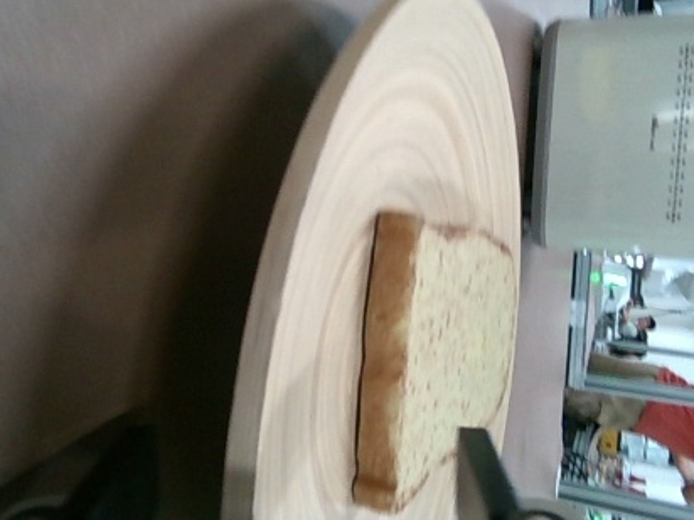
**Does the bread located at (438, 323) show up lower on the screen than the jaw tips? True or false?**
False.

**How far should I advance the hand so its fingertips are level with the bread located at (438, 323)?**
Approximately 12.4 cm.

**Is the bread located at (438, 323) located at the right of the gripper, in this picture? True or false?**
True.

